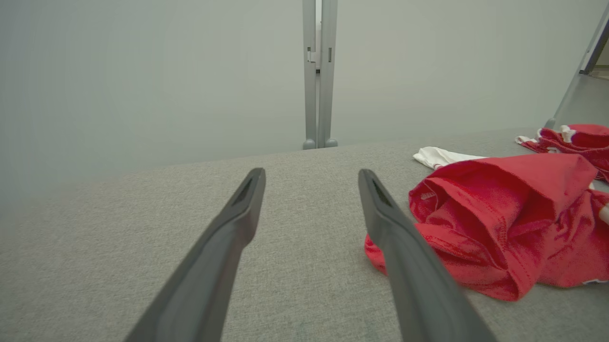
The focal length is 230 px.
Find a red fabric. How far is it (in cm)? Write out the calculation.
Pixel: (512, 228)
Opposite edges: (505, 157), (517, 299)
Size in pixels = sqrt((517 - 505)^2 + (299 - 157)^2) = 143 px
Real size ≈ 10.9 cm
Distance = focal length * real size / size in pixels = 230 * 10.9 / 143 = 17.5 cm
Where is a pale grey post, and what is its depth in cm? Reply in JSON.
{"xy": [329, 51], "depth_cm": 59.7}
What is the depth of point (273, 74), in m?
0.609
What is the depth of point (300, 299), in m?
0.184
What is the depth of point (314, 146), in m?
0.738
